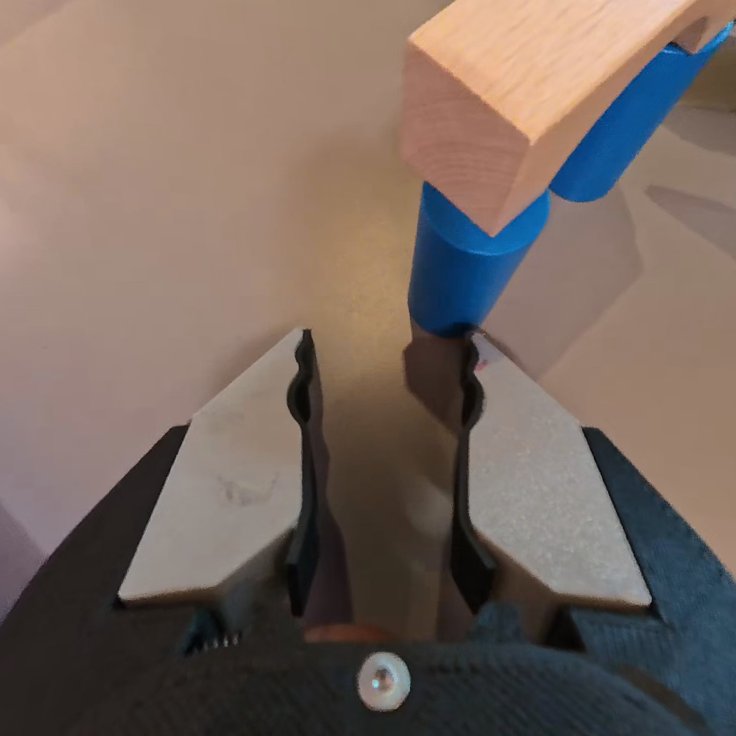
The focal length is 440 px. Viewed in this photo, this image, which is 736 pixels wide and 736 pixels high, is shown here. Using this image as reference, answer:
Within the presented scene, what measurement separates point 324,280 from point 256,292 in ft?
0.082

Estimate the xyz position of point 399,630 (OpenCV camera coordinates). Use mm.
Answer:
(10, 79, 132)

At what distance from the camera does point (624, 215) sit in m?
0.165

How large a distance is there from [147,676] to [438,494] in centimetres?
10.3

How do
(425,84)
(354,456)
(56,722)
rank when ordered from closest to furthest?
(56,722) → (425,84) → (354,456)

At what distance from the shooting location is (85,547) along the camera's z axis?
70 mm

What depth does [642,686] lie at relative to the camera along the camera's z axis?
0.166 ft

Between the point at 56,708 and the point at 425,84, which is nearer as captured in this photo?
the point at 56,708

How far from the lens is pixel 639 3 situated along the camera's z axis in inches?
2.90

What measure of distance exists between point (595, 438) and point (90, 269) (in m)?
0.175

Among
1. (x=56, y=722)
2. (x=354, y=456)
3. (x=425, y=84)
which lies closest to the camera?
(x=56, y=722)

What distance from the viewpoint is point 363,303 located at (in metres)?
0.160

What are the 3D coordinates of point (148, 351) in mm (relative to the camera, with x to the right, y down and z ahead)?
(-76, -6, 158)

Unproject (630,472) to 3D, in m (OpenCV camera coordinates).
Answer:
(0.049, 0.019, 0.080)

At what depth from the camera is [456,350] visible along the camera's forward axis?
154 millimetres

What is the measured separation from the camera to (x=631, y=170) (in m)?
0.170

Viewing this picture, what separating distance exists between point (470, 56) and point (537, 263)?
10.2cm

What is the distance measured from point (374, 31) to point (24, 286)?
173 millimetres

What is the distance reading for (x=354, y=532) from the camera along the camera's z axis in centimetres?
14.0

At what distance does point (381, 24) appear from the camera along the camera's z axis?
7.56 inches

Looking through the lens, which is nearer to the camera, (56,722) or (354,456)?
(56,722)

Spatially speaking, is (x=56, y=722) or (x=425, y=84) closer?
(x=56, y=722)

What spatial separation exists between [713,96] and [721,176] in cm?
3.8
